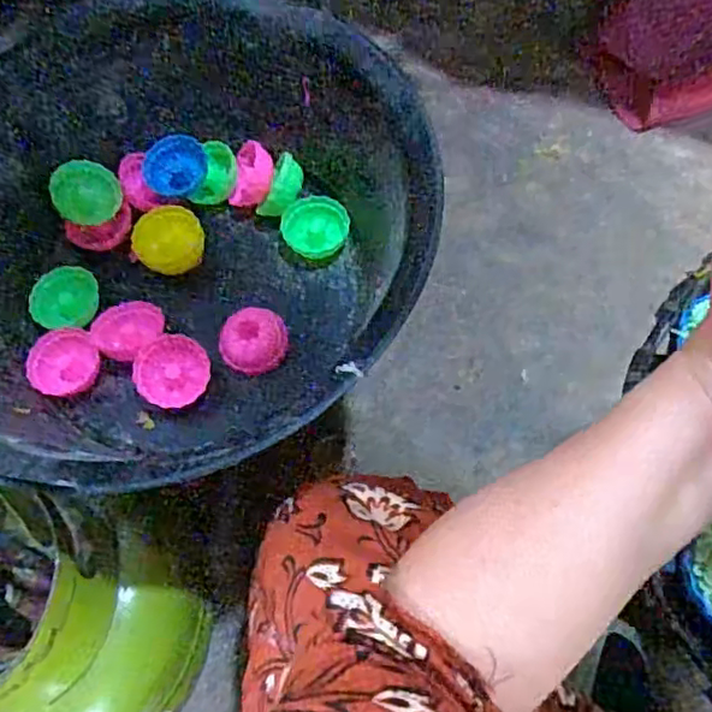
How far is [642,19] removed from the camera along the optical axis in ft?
3.19

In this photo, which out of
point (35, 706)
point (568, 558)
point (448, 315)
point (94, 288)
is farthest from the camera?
point (448, 315)

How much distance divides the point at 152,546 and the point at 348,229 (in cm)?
32.8

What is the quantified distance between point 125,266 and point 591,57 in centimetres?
73.6

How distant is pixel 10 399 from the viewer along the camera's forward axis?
519 mm

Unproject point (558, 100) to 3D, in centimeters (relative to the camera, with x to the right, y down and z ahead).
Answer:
(28.9, -36.5, 98.7)

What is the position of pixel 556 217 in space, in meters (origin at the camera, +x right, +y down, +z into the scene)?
(0.256, -0.178, 0.885)

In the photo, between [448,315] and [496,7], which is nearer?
[448,315]

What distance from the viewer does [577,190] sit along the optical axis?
89.9 cm

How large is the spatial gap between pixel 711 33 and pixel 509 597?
976 mm

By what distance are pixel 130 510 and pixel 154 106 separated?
0.36 meters

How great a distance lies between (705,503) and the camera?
0.28 metres

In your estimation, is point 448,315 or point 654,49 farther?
point 654,49

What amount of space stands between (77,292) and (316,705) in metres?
0.48

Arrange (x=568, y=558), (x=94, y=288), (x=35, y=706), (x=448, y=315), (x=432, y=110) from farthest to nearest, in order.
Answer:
(x=432, y=110) > (x=448, y=315) > (x=94, y=288) > (x=35, y=706) > (x=568, y=558)

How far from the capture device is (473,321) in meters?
0.83

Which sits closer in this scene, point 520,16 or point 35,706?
point 35,706

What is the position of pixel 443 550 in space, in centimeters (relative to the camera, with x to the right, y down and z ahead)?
(3.6, 7.9, 28.2)

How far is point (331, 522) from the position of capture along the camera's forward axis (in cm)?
49.1

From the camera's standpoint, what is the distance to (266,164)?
0.64m

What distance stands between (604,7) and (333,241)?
630 mm

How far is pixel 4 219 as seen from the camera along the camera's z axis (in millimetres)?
590

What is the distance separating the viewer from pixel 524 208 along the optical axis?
2.919 ft
